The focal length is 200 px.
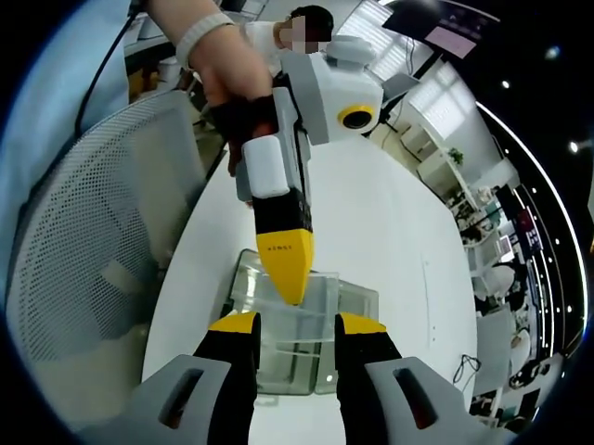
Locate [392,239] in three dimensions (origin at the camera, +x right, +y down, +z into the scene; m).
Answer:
(0.234, 0.032, 0.449)

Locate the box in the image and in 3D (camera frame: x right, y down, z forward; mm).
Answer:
(270, 372), at (-34, 183, 197)

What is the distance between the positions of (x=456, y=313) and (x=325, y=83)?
0.775m

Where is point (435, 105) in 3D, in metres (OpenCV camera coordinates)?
(3.244, -2.865, 3.102)

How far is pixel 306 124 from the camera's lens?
0.132 meters

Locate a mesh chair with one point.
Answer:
[103,260]

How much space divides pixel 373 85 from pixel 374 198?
0.428m

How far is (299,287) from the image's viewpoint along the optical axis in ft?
0.362

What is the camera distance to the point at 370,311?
0.281 metres

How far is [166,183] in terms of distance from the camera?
21.0 cm

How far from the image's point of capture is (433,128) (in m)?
3.513

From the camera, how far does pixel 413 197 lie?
2.160 feet

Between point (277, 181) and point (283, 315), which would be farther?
point (283, 315)

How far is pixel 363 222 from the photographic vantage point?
422 millimetres

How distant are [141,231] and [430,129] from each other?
539.3 centimetres

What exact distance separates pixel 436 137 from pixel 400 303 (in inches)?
205.04

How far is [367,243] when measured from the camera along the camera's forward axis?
395 mm

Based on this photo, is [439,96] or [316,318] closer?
[316,318]

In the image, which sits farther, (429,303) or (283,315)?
(429,303)
